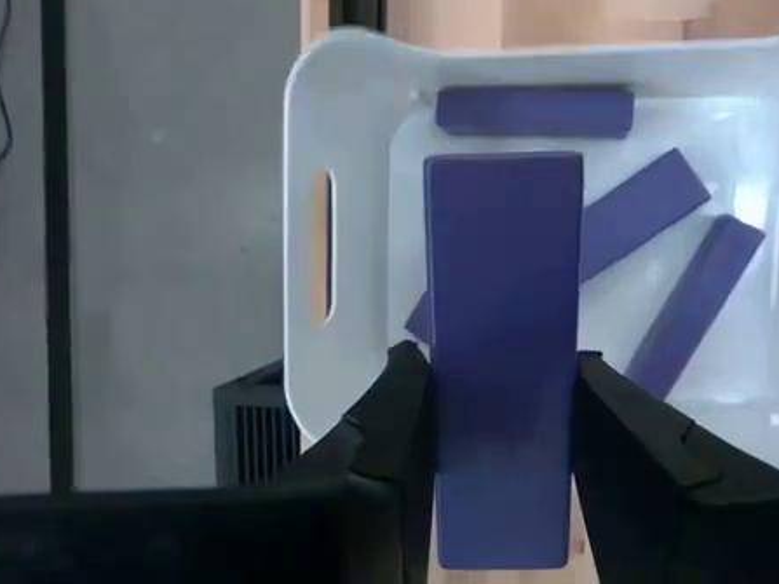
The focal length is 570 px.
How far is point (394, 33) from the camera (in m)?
0.25
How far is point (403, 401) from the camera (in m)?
0.08
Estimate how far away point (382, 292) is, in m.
0.25
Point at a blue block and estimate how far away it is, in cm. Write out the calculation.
Pixel: (734, 237)
Endpoints: (671, 291), (715, 318)
Size in the image = sqrt((715 - 671)^2 + (318 - 291)^2) = 52 px
True size ≈ 1.9 cm
Distance = focal length * true size / size in the image = 570 * 1.9 / 52 = 20.8 cm
